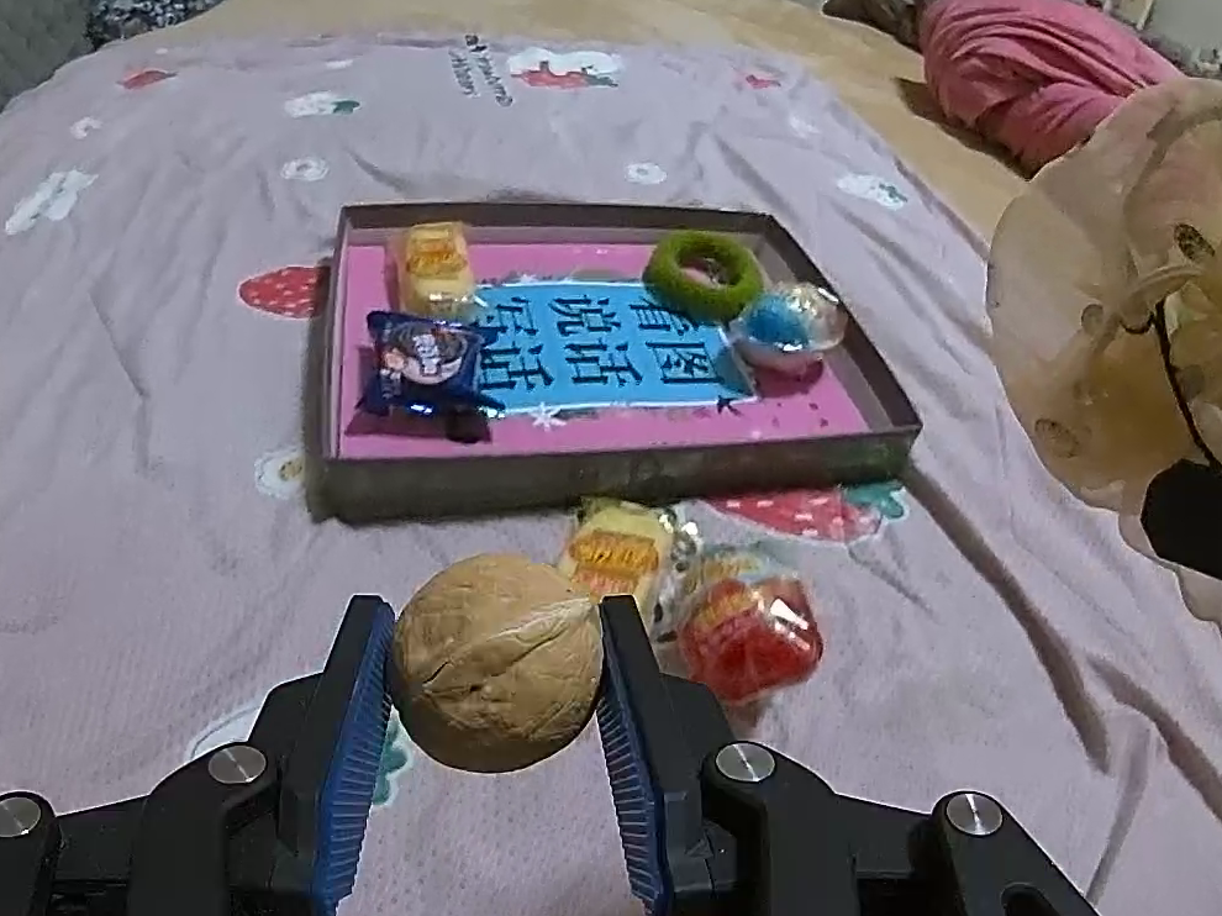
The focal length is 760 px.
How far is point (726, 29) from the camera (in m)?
1.134
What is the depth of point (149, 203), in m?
0.513
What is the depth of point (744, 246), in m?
0.524
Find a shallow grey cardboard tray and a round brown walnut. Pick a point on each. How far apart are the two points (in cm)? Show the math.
Shallow grey cardboard tray: pixel (611, 469), depth ≈ 33.9 cm
Round brown walnut: pixel (494, 663), depth ≈ 9.9 cm
Gap in the image plane ≈ 5.2 cm
Depth gap = 33.9 − 9.9 = 24.0 cm
Distance = √(gap in the image plane² + depth gap²) = √(5.2² + 24.0²) = 24.6 cm
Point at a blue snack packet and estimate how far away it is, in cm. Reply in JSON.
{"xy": [423, 366], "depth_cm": 37.1}
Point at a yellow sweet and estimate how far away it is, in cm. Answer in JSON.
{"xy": [433, 262], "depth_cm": 43.5}
